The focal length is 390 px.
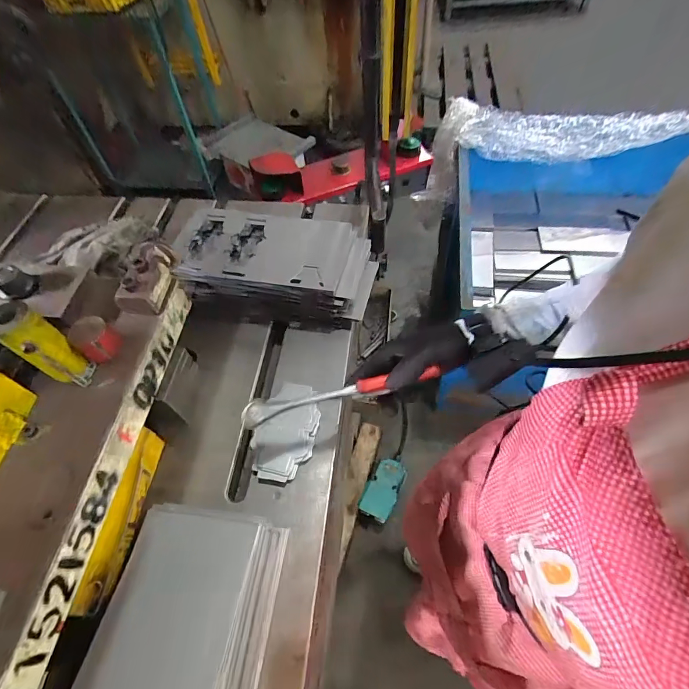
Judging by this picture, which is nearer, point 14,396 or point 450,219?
point 14,396

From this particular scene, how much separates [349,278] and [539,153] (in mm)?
1247

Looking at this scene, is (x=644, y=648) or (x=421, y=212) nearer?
(x=644, y=648)

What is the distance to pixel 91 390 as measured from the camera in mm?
426

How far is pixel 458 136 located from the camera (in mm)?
1416

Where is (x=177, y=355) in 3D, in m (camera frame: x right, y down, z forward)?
(-0.216, 0.014, 0.509)

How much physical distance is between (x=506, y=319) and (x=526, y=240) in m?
1.287

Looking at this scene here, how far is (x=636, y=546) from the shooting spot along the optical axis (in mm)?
192

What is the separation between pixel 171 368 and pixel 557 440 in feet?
1.448

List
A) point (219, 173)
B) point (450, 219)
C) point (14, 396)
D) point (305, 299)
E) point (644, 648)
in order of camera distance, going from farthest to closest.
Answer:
point (219, 173) > point (450, 219) > point (305, 299) > point (14, 396) > point (644, 648)

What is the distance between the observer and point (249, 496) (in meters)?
0.485

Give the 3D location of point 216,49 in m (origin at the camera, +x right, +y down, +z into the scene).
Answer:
(-0.741, -1.702, 2.279)

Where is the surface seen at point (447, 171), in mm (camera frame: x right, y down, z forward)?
(374, -629, 1439)

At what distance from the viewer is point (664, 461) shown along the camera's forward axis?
0.189 m

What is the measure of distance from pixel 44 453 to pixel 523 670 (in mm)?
500

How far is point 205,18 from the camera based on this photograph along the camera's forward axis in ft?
6.936

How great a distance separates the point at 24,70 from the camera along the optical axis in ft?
4.330

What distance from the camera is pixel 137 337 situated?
1.508ft

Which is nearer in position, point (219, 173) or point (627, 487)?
point (627, 487)

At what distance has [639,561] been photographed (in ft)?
0.624

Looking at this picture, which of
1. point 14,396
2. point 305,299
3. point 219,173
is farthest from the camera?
point 219,173

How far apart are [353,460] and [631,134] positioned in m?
1.510

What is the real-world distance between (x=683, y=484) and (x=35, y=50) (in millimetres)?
1860
